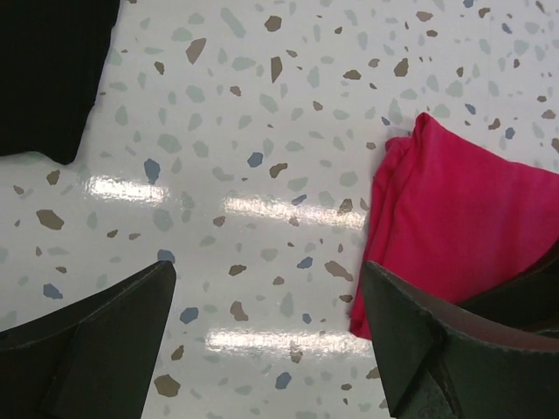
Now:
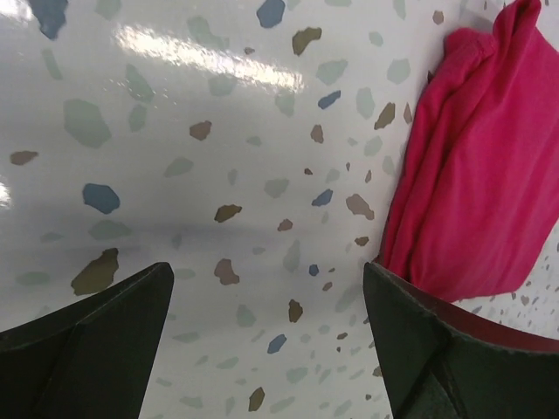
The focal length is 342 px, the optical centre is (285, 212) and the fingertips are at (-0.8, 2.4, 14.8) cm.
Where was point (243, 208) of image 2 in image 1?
[247, 267]
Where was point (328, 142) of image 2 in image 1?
[303, 225]
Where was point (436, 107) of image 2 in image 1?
[384, 184]
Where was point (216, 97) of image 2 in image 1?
[227, 203]
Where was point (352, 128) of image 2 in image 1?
[319, 216]
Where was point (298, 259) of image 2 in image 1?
[292, 308]
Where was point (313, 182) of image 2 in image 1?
[295, 251]
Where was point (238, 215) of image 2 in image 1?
[244, 271]
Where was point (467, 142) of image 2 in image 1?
[405, 202]
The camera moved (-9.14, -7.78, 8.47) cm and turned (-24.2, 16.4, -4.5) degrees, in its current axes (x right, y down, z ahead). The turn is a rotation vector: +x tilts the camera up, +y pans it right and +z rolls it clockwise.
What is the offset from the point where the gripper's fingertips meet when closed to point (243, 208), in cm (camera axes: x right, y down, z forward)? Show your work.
Same point in image 1: (247, 267)
Lens distortion: small
Without the rotation = (247, 267) rotated by (24.2, -16.4, 4.5) degrees = (139, 110)
Shift in x = 139 - 243 = -104 px
Pixels from centre = 139 - 285 = -146 px
Depth = (focal length × move right - pixels from centre × move ahead) / shift = (342 × (-9.14) - (-146) × 8.47) / (-104) = (-3125.88 - (-1236.62)) / (-104) = -1889.26 / (-104) = 18.2 cm
Right of the camera = (x - centre x) × depth / focal length = (243 - 285) × 18.2 / 342 = -2.2 cm
Down from the camera = (y - centre y) × depth / focal length = (208 - 212) × 18.2 / 342 = -0.2 cm
Offset = (right, down, depth) - fingertips = (-2.2, -0.2, 18.2) - (-0.8, 2.4, 14.8) = (-1.4, -2.6, 3.4) cm
Between the fingers? no
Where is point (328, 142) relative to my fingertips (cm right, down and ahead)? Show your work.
Same point in image 1: (303, 225)
Lens distortion: small
Without the rotation = (303, 225) rotated by (24.2, -16.4, 4.5) degrees = (205, 68)
Shift in x = 205 - 328 = -123 px
Pixels from centre = 205 - 285 = -80 px
Depth = (focal length × move right - pixels from centre × move ahead) / shift = (342 × (-9.14) - (-80) × 8.47) / (-123) = (-3125.88 - (-677.6)) / (-123) = -2448.28 / (-123) = 19.9 cm
Right of the camera = (x - centre x) × depth / focal length = (328 - 285) × 19.9 / 342 = 2.5 cm
Down from the camera = (y - centre y) × depth / focal length = (142 - 212) × 19.9 / 342 = -4.1 cm
Offset = (right, down, depth) - fingertips = (2.5, -4.1, 19.9) - (-0.8, 2.4, 14.8) = (3.3, -6.5, 5.1) cm
Between the fingers? no
